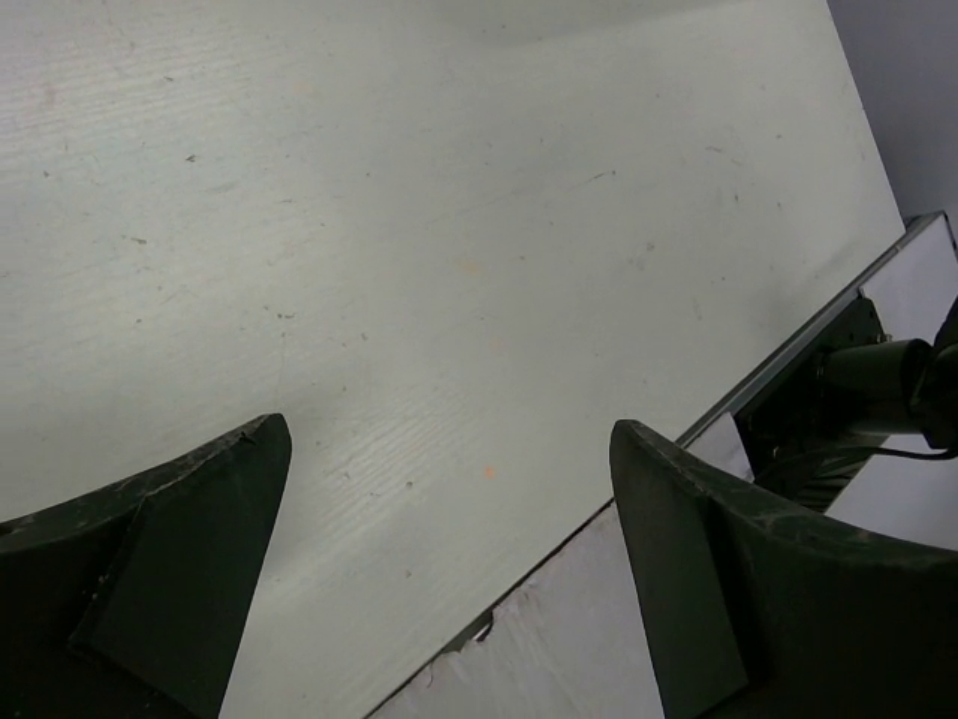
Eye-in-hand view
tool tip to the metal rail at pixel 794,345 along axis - 19.1 centimetres
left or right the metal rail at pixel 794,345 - right
